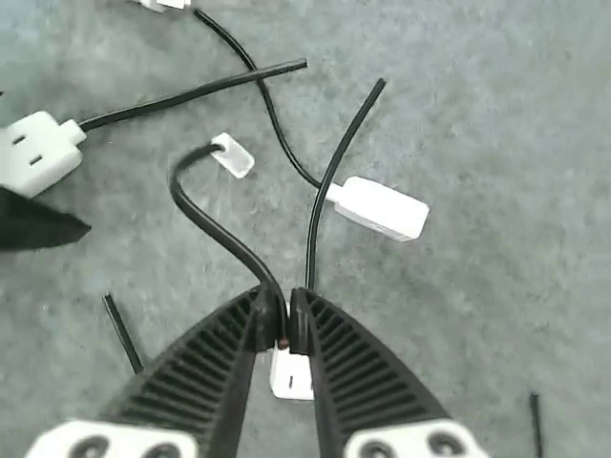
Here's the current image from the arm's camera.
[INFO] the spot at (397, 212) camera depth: 0.240 m
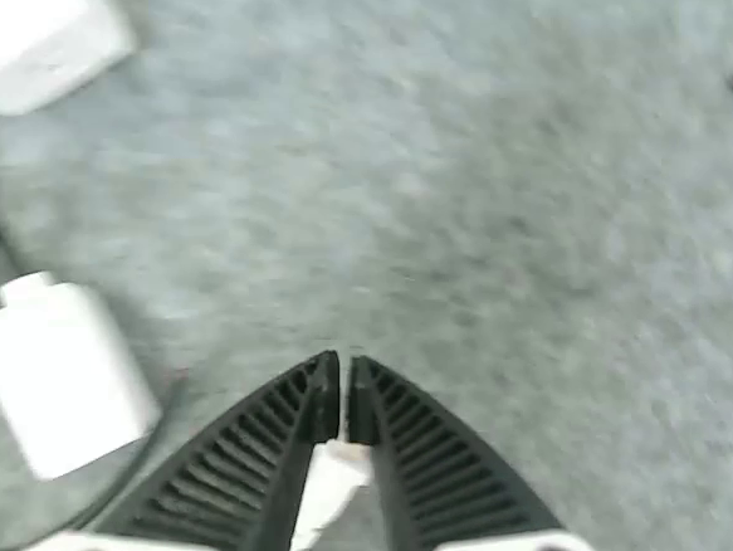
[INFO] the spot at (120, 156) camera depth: 0.182 m
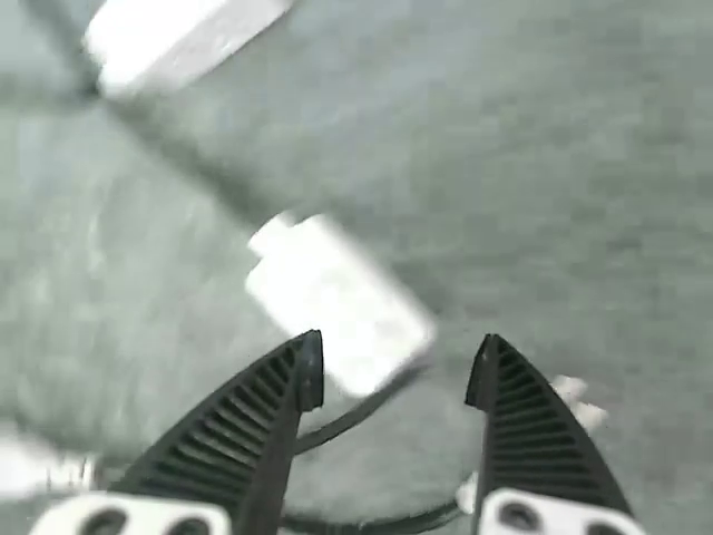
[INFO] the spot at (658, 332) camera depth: 0.151 m
